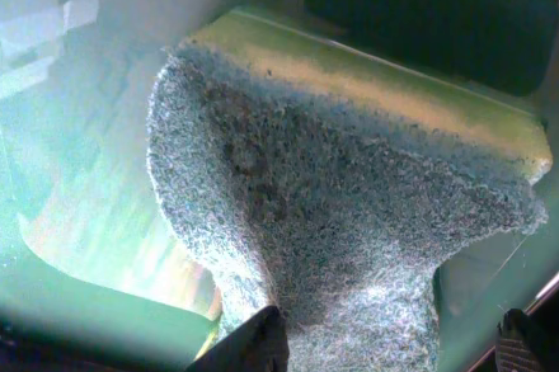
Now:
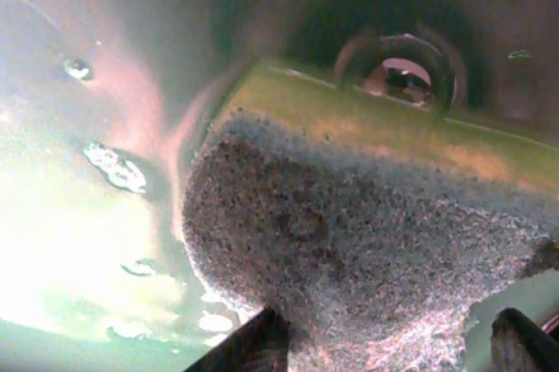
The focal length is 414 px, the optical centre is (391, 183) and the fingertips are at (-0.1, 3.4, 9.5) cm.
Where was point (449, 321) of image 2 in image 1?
[410, 285]
